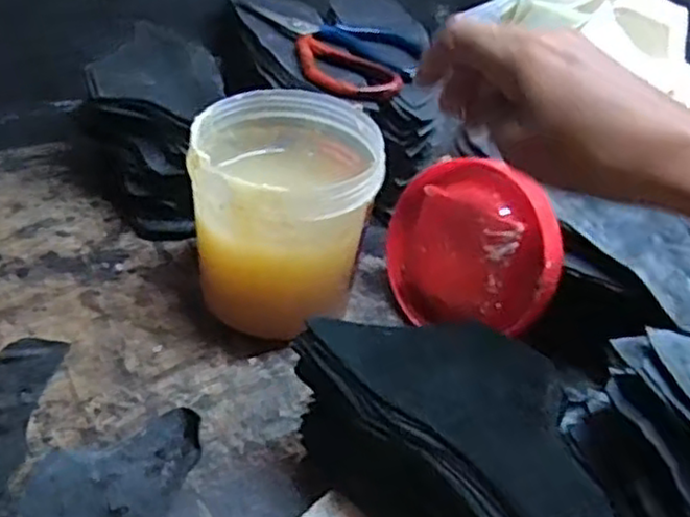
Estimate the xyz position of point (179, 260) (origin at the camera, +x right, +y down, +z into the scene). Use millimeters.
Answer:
(-126, 1, 562)

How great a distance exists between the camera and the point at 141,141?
1.817 ft

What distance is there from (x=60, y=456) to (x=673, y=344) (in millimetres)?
336

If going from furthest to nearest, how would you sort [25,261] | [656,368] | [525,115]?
[25,261] > [656,368] > [525,115]

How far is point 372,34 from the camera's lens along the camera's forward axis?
24.48 inches

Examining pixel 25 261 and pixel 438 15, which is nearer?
pixel 25 261

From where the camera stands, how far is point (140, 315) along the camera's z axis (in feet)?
1.694

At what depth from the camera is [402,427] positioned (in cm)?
35.1

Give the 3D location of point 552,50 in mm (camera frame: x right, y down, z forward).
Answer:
(85, -87, 326)

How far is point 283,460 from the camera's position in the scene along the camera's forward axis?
1.443ft

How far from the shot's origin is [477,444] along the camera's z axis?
346 millimetres

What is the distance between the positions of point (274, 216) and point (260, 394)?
4.71 inches

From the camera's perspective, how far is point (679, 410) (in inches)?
14.50

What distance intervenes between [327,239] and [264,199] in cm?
5.6

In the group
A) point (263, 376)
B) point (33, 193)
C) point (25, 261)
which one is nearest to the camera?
point (263, 376)

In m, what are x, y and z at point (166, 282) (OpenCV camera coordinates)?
(-0.132, 0.018, 0.544)

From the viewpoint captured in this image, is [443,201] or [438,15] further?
[438,15]

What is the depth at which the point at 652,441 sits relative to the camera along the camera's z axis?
1.206 ft

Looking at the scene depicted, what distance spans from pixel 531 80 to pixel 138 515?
11.58 inches

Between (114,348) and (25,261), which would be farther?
(25,261)

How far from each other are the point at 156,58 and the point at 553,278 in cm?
34.3

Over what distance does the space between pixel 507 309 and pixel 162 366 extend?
0.222 m

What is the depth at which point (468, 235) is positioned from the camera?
49.3 cm
